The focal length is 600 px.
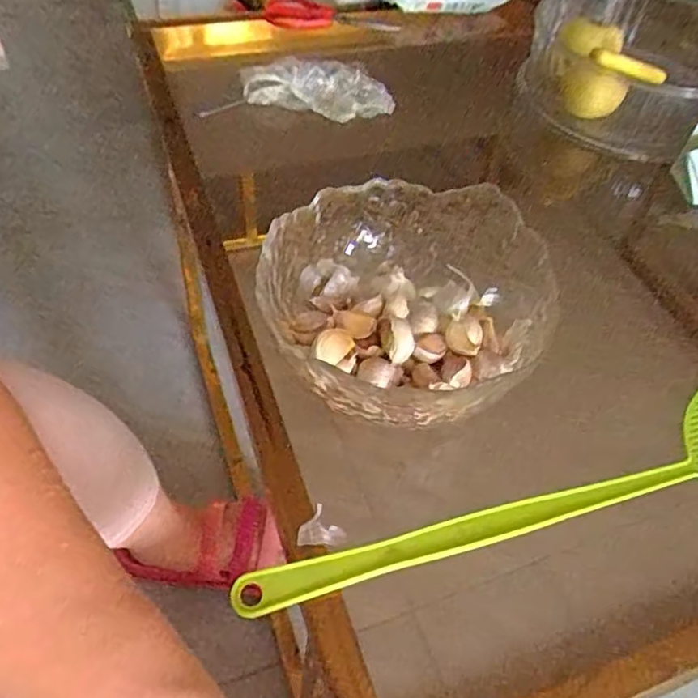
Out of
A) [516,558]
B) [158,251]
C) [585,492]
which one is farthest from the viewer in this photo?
[158,251]

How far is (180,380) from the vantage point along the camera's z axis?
2.945ft

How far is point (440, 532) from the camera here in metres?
0.34

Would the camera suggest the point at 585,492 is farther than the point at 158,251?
No

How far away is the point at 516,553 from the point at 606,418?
0.28 metres

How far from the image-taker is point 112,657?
0.692 feet

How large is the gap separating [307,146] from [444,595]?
1.791ft

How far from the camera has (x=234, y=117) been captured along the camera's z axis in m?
0.65

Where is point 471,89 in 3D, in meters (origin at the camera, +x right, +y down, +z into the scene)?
(0.182, -0.385, 0.887)

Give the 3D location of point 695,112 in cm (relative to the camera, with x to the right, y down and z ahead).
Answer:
(33.8, -23.1, 58.4)

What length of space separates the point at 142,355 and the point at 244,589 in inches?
26.47

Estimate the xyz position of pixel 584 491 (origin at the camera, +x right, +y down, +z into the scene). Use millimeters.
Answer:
(143, 87, 364)

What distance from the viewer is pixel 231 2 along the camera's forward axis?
865 millimetres

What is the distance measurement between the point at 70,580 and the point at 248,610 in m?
0.12

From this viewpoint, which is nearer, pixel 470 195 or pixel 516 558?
pixel 470 195

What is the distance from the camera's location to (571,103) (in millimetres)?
672

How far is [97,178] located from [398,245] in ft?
2.99

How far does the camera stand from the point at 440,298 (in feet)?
1.36

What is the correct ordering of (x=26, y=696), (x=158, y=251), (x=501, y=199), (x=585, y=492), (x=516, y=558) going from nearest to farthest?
(x=26, y=696), (x=585, y=492), (x=501, y=199), (x=516, y=558), (x=158, y=251)

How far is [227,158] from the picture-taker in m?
0.73

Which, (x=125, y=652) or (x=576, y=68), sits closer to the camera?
(x=125, y=652)

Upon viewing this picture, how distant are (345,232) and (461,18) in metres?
0.50

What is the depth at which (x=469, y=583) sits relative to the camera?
2.363 ft
